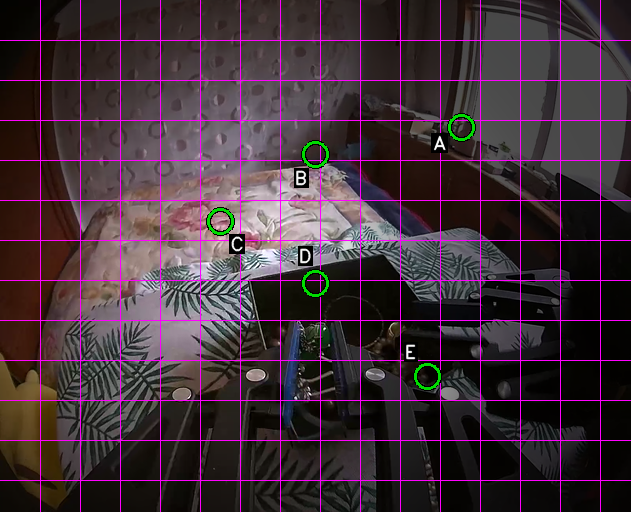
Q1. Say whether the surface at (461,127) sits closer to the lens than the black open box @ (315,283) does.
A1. Nope

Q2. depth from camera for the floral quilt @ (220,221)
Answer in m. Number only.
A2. 0.851

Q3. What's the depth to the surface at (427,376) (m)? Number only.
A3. 0.167

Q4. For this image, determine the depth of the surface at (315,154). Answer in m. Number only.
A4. 1.969

